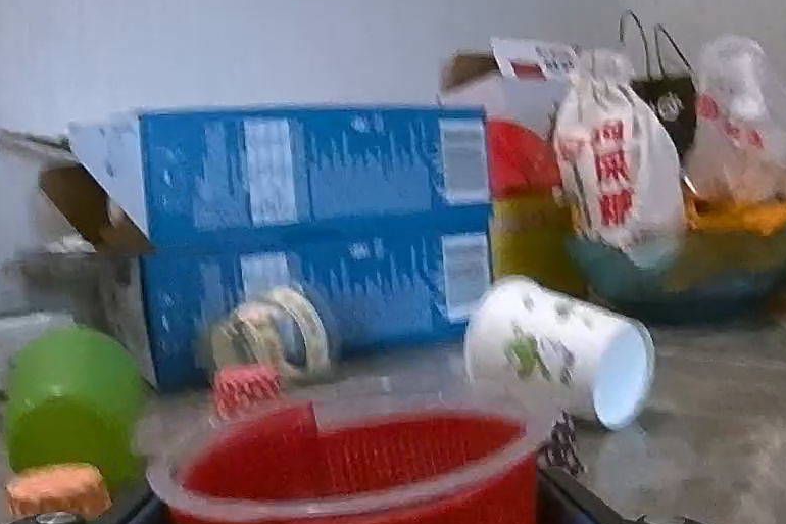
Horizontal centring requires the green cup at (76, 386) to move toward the right.
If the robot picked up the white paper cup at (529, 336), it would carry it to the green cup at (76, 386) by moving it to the left in the frame.
